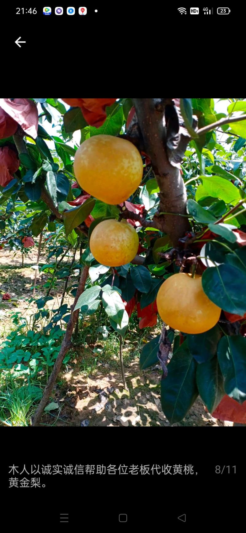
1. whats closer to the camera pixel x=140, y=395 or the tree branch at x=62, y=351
Should be the tree branch at x=62, y=351.
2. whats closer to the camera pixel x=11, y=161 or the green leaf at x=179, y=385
Should be the green leaf at x=179, y=385.
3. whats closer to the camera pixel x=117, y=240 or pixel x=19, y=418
Should be pixel x=117, y=240.
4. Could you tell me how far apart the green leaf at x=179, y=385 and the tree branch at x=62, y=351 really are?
Best guess: 61 centimetres.
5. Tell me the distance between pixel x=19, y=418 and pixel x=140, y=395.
Somewhere around 45 centimetres.
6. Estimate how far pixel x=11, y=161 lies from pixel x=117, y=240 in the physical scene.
43 centimetres
